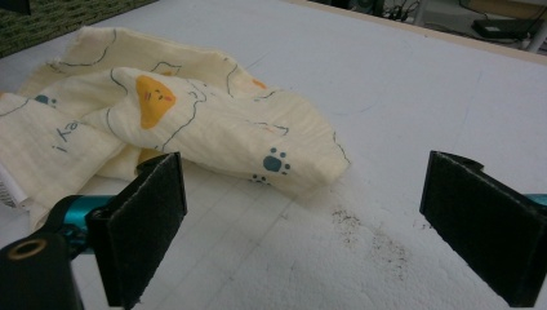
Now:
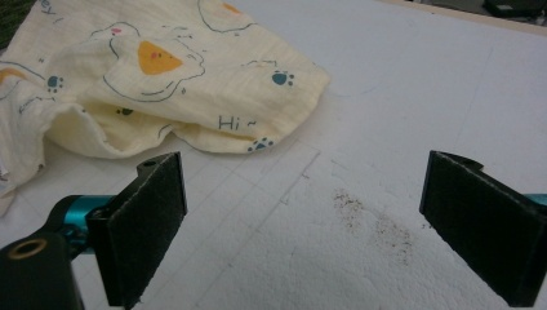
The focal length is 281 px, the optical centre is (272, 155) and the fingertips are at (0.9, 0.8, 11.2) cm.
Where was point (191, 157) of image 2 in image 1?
[192, 170]
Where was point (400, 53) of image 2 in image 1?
[395, 74]
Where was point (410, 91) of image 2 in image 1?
[405, 110]
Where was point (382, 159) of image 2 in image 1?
[378, 176]
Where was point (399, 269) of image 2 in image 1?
[395, 284]
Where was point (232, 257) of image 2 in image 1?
[233, 271]
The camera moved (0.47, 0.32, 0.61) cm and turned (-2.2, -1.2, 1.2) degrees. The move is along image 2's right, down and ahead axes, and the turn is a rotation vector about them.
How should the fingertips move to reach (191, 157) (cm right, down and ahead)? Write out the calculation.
Match in image 1: (192, 170)
Lens distortion: small
With the camera's turn undone = (192, 170) rotated by (2.2, 1.2, -1.2) degrees = (199, 161)
Parallax in x = 199 - 191 = 8 px, too small to triangulate
Estimated depth ≈ 19.8 cm
Right of the camera = (x - centre x) · depth / focal length = (191 - 272) · 19.8 / 281 = -5.7 cm
Down from the camera = (y - centre y) · depth / focal length = (157 - 155) · 19.8 / 281 = 0.1 cm
Offset = (right, down, depth) - fingertips = (-5.7, 0.1, 19.8) - (0.9, 0.8, 11.2) = (-6.6, -0.7, 8.6) cm
Is that point where the fingertips would close? no
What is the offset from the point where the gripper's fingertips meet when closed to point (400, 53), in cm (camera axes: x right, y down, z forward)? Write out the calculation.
Match in image 1: (395, 74)
Lens distortion: small
With the camera's turn undone = (395, 74) rotated by (2.2, 1.2, -1.2) degrees = (402, 59)
Parallax in y = 59 - 53 = 6 px, too small to triangulate
Estimated depth ≈ 27.2 cm
Right of the camera ≈ 12.5 cm
Down from the camera ≈ -10.0 cm
Offset = (right, down, depth) - fingertips = (12.5, -10.0, 27.2) - (0.9, 0.8, 11.2) = (11.6, -10.8, 16.0) cm
Is that point where the fingertips would close? no
